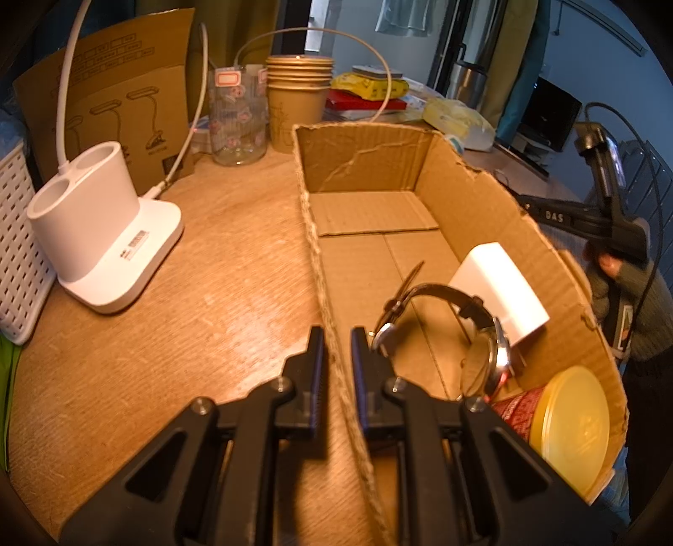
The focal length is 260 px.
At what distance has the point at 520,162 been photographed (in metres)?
0.413

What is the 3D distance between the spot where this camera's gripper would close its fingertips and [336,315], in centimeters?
1.8

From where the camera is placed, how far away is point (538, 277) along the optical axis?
0.114m

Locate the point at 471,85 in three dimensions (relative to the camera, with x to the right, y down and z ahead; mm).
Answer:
(326, -440, 424)

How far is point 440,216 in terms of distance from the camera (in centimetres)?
20.1

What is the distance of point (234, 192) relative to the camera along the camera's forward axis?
0.689 feet

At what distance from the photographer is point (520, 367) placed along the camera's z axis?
122mm

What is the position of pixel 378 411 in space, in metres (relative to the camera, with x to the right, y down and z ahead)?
(0.014, 0.043, 0.070)

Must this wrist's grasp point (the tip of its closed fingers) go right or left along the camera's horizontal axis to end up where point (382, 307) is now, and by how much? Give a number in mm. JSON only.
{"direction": "right", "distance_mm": 29}

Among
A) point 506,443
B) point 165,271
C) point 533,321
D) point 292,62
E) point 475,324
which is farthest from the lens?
point 292,62

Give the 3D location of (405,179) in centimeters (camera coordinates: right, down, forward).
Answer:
(6.6, -8.4, 22.2)

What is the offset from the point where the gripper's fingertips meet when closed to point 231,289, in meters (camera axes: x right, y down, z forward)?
(-0.062, -0.023, 0.017)

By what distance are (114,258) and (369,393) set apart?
0.588 feet

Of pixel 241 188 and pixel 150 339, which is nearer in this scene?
pixel 150 339

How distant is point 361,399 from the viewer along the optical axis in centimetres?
7.4

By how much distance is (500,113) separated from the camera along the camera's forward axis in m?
0.790

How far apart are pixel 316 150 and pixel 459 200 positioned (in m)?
0.118

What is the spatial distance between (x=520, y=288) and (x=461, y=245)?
0.075m

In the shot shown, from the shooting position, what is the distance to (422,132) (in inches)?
7.40

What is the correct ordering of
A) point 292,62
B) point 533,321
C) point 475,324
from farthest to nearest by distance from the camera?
point 292,62 > point 475,324 > point 533,321

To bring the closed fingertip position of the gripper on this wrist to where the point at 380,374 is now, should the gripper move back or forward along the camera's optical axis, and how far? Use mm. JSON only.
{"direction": "back", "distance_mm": 46}

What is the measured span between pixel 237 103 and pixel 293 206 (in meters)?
0.115

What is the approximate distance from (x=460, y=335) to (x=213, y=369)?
0.468ft

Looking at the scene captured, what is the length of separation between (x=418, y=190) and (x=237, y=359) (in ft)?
0.675

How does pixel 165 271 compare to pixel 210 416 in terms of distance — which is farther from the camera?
pixel 165 271

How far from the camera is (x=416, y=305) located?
15.3 centimetres

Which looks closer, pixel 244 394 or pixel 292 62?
pixel 244 394
